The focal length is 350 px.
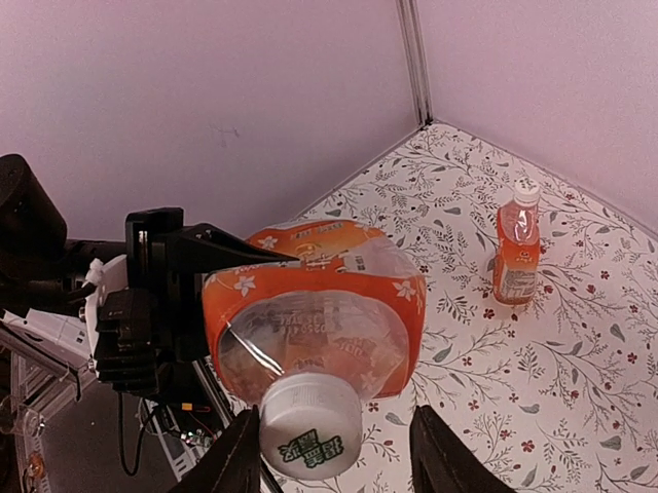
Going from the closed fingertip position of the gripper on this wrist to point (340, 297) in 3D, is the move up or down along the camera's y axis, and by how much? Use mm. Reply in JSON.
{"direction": "up", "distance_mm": 32}

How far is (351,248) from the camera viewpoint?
0.559 ft

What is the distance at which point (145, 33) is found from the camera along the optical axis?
0.395 m

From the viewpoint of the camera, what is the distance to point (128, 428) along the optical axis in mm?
486

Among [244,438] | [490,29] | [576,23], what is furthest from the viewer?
[490,29]

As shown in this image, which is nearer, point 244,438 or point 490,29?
point 244,438

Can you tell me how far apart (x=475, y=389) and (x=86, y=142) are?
25.74 inches

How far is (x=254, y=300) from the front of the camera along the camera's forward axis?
132 millimetres

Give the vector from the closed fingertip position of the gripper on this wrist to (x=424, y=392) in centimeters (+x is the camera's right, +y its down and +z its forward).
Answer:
(12.2, 14.3, 32.9)

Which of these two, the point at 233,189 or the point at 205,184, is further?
the point at 233,189

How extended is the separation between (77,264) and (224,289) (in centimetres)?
12.7

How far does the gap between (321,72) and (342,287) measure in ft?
1.919

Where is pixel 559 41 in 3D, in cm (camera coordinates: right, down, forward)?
(36.7, -32.5, 41.2)

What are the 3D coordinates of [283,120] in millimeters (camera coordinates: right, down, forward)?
(-88, -229, 617)

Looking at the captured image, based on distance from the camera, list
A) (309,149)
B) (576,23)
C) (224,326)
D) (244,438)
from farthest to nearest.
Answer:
(309,149) → (576,23) → (224,326) → (244,438)

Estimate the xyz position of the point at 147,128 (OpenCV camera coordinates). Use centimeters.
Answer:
(-28.6, -18.1, 47.7)

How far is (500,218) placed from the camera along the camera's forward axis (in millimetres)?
394

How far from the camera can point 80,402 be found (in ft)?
1.774

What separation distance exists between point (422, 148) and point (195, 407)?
2.161ft

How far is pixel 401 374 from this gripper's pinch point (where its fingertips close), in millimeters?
51

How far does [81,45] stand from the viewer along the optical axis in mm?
347

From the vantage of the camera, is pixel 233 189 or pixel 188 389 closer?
pixel 188 389

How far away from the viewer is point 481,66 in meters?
0.583

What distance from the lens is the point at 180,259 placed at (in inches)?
7.09

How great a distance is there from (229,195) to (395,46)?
47.5cm

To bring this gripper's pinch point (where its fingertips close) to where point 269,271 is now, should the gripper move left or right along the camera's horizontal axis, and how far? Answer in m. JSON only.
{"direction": "left", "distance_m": 0.026}

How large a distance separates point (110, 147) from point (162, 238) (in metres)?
0.399
